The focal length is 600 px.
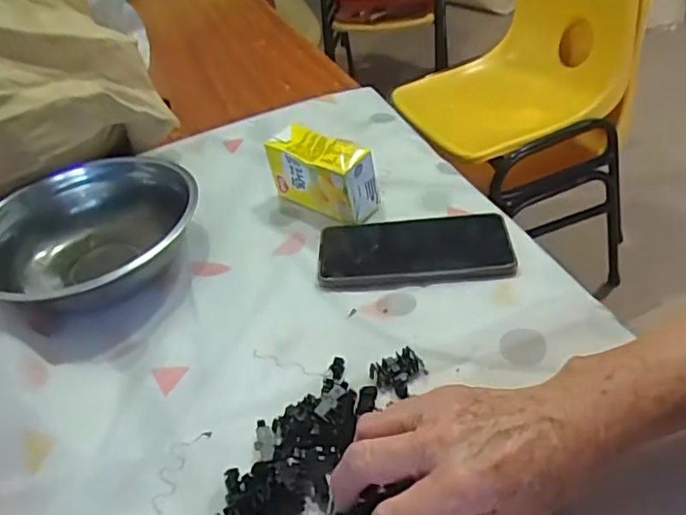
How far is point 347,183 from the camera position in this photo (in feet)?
1.80

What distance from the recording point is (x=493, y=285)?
478 millimetres

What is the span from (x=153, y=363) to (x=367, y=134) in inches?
13.87

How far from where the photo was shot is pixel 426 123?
119.9 centimetres

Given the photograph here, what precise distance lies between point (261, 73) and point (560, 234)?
613mm

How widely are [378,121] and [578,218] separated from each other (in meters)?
0.56

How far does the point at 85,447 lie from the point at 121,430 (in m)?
0.03

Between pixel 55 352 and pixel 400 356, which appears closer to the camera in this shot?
pixel 400 356

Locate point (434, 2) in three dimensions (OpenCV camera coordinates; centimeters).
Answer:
(28.6, -79.1, 185.6)

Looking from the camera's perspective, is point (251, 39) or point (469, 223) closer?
point (469, 223)

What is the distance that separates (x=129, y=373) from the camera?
455 mm

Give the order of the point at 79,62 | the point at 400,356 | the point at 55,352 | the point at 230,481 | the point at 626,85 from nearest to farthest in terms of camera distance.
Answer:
the point at 230,481
the point at 400,356
the point at 55,352
the point at 79,62
the point at 626,85

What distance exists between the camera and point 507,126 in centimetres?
122.0

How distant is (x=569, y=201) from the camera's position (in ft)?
3.49

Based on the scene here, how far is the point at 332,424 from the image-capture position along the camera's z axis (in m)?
0.39

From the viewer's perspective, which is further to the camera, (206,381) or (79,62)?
(79,62)

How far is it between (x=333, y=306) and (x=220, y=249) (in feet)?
0.44

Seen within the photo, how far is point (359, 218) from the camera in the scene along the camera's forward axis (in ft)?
1.88

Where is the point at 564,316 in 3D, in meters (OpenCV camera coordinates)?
(0.162, 0.044, 0.437)

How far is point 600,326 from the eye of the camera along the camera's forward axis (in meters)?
0.43

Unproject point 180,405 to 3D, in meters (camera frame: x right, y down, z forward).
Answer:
(-0.113, 0.104, 0.418)

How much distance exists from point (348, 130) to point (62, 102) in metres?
0.31

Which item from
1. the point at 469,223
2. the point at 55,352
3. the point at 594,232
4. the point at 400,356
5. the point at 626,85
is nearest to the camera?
the point at 400,356
